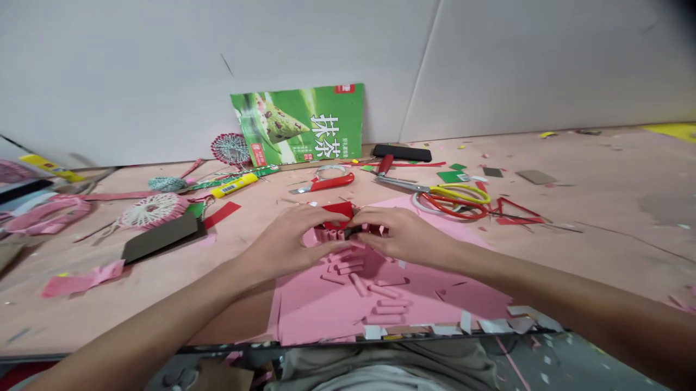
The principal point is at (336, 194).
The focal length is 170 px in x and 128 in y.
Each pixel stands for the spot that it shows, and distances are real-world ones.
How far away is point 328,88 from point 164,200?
52.4 centimetres

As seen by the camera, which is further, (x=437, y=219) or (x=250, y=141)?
(x=250, y=141)

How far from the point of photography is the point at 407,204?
1.217 ft

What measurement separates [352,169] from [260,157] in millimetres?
278

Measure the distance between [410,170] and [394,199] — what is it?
0.146 metres

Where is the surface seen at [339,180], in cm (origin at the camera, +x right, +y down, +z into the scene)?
(0.8, -4.7, 44.0)

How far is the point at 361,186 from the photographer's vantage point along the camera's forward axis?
42.4 centimetres

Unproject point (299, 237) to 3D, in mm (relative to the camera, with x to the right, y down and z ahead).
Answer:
(-43, 65, 198)

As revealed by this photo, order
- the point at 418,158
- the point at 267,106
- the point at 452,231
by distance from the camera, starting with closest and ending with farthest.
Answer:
the point at 452,231
the point at 267,106
the point at 418,158

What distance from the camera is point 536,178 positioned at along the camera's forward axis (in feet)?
1.351

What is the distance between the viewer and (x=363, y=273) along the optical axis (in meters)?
0.261

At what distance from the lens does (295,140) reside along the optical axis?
0.489 meters

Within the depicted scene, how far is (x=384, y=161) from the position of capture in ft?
1.563

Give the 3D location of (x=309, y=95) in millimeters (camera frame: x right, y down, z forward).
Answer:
(-67, -324, 422)

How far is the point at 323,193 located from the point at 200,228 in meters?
0.275

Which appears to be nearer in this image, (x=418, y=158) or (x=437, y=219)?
(x=437, y=219)

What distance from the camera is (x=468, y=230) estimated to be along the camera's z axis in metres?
0.318

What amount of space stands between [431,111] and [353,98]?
226 millimetres

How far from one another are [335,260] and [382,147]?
0.455 meters

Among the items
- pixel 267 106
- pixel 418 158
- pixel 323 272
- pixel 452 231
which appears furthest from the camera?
pixel 418 158

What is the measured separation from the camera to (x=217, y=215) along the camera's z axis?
0.384m

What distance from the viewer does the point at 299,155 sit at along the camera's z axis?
0.514 metres

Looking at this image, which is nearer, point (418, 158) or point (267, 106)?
point (267, 106)
